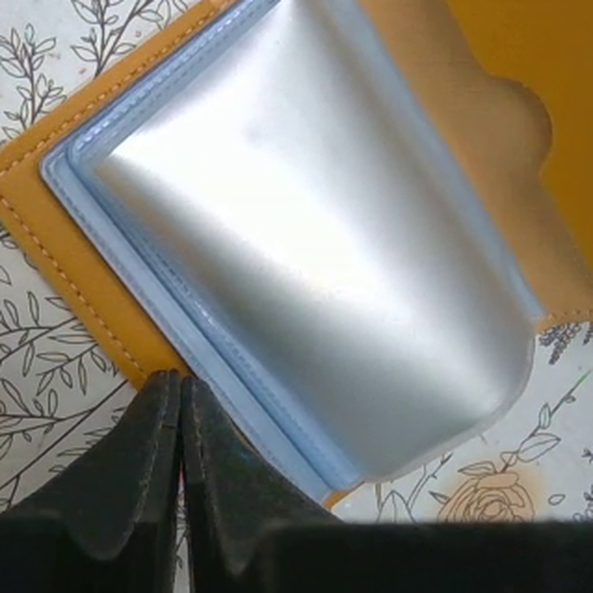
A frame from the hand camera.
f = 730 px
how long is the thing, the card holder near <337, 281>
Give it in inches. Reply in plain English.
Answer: Around 3.8 inches, longest side.
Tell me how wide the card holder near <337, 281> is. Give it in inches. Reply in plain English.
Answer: 2.7 inches, roughly.
